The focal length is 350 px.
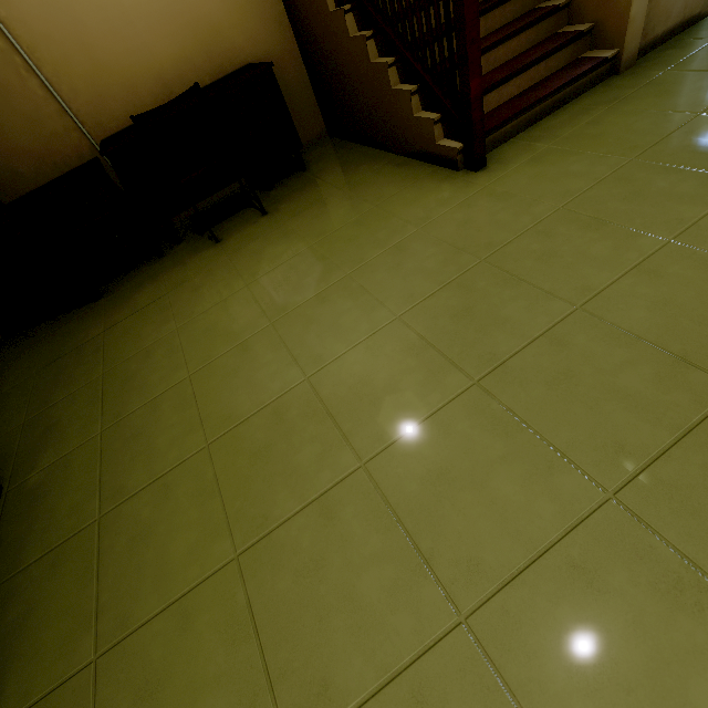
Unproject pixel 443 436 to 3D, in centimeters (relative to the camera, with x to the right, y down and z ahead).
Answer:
(30, 28, 119)

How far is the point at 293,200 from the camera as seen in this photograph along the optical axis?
9.48 feet

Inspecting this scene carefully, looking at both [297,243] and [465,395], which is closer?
[465,395]

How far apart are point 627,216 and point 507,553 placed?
1.54 metres

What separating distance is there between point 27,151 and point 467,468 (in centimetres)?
381

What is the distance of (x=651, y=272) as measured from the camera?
1.34m

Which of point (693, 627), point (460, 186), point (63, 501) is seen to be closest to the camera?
point (693, 627)

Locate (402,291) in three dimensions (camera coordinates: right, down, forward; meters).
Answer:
(0.24, -0.31, 1.73)

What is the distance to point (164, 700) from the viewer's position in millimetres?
959

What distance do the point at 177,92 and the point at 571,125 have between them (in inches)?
119

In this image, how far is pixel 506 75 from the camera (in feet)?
7.57

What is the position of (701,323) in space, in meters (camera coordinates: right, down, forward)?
(1.13, -0.10, 1.15)

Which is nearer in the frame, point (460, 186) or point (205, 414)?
point (205, 414)

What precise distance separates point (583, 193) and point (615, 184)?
0.14m

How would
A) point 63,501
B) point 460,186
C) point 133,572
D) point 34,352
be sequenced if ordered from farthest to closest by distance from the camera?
point 34,352 → point 460,186 → point 63,501 → point 133,572

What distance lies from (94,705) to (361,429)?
3.58ft

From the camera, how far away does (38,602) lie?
1274 millimetres

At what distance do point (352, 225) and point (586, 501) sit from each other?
1.95 m

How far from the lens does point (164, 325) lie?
88.9 inches

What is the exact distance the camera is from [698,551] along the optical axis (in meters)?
0.81

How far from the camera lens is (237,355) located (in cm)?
182

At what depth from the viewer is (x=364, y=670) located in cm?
87

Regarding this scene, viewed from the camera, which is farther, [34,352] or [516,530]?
[34,352]
